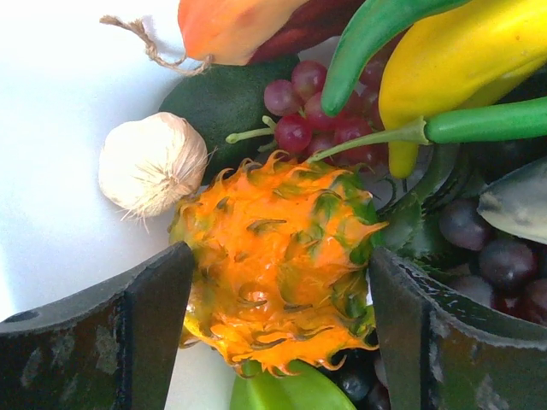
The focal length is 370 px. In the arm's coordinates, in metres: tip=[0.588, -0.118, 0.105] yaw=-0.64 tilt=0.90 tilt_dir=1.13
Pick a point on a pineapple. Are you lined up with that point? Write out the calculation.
Pineapple: at (278, 226)
Spot straight below the gripper: (281, 250)
Error right in the picture ≈ 0.004 m
Error up in the picture ≈ 0.011 m
Picture right, in the arm's axes = (cos(yaw), sin(yaw)) = (cos(-0.64), sin(-0.64)) = (0.802, -0.597)
Picture up, in the arm's axes = (-sin(yaw), cos(yaw)) = (0.597, 0.802)
Move = error right × picture right + error up × picture up = 0.004 × (0.802, -0.597) + 0.011 × (0.597, 0.802) = (0.010, 0.006) m
New position = tip + move = (0.588, -0.118) + (0.010, 0.006) = (0.598, -0.112) m
Length of the move = √(0.010² + 0.006²) = 0.012 m
Lined up (within 0.02 m)? 0.012 < 0.02, so yes
